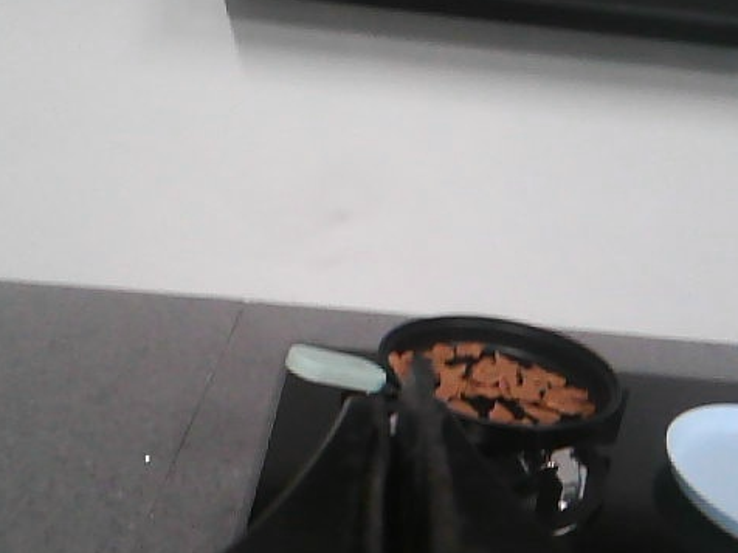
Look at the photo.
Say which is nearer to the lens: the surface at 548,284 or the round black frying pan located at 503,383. the round black frying pan located at 503,383
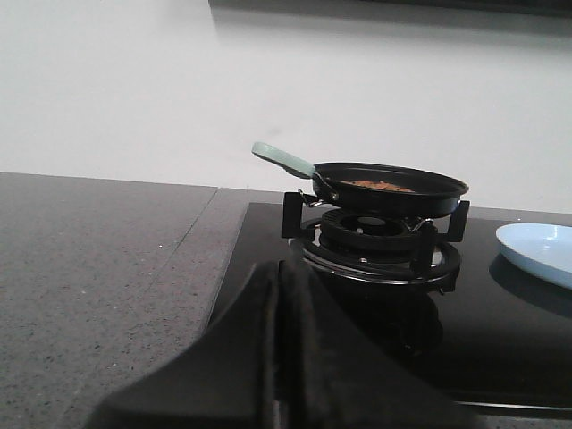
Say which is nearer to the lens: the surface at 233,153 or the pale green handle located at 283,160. the pale green handle located at 283,160
